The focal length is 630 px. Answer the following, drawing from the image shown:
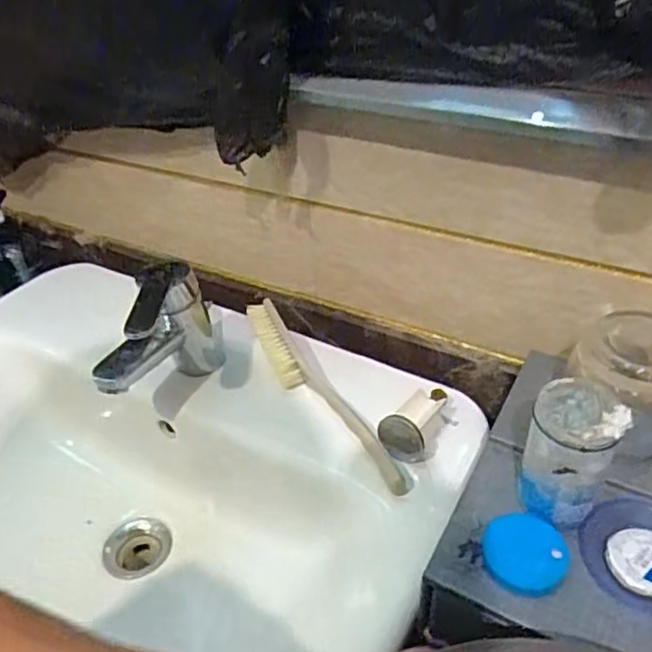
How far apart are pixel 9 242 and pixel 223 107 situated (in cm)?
37.8

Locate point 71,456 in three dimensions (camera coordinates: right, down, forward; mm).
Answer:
(-257, 132, 642)

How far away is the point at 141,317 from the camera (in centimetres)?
50.1

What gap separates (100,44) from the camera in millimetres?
475

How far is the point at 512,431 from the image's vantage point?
1.488 feet

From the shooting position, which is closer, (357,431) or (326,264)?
(357,431)

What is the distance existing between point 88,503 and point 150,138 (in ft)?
1.216

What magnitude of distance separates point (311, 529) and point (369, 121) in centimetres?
33.3

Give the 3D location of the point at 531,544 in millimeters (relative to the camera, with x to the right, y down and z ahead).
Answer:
(123, 131, 381)

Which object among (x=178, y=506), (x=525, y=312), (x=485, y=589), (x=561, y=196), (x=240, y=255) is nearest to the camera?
(x=485, y=589)

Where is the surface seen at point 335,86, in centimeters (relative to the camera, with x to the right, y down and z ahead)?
(0.7, -18.0, 47.5)

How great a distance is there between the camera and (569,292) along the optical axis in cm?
51.1

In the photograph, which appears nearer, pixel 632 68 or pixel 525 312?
pixel 632 68

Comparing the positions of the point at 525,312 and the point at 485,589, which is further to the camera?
the point at 525,312

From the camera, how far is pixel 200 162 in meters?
0.626

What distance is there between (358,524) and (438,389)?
0.133m

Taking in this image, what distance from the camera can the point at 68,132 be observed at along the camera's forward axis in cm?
67.7

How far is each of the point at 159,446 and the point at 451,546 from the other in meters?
0.332

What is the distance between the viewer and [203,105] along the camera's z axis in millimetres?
584

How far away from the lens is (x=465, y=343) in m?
0.592

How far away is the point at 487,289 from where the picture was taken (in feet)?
1.806

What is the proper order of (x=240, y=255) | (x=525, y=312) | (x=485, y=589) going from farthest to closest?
1. (x=240, y=255)
2. (x=525, y=312)
3. (x=485, y=589)

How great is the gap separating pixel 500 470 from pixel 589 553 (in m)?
0.077
